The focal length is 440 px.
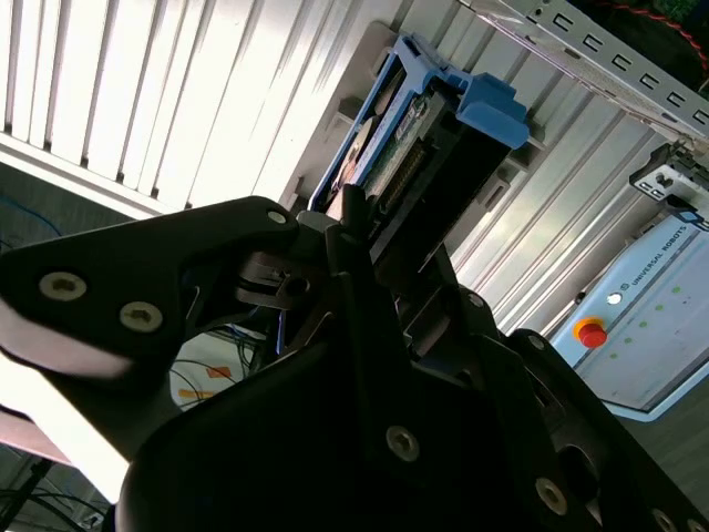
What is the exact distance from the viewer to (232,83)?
43.2 cm

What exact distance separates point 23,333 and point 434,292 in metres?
0.098

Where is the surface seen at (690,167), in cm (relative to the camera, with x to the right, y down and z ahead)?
(25.4, -7.2, 32.7)

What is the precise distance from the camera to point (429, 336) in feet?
0.420

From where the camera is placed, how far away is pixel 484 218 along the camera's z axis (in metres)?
0.499

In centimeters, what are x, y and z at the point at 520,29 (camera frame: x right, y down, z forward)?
(11.5, -16.2, 30.0)

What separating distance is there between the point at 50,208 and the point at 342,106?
1410 millimetres

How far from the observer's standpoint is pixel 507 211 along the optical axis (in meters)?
0.493

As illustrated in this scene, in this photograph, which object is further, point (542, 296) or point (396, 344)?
point (542, 296)

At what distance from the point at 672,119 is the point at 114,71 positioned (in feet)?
1.564

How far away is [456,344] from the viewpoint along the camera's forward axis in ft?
0.367

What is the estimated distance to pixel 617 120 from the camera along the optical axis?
17.07 inches

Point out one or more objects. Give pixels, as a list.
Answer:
- disk (388, 143)

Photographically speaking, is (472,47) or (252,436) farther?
(472,47)

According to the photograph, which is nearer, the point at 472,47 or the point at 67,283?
the point at 67,283

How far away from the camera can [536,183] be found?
473mm

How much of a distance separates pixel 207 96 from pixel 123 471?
44.0 centimetres

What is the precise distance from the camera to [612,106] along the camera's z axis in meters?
0.427
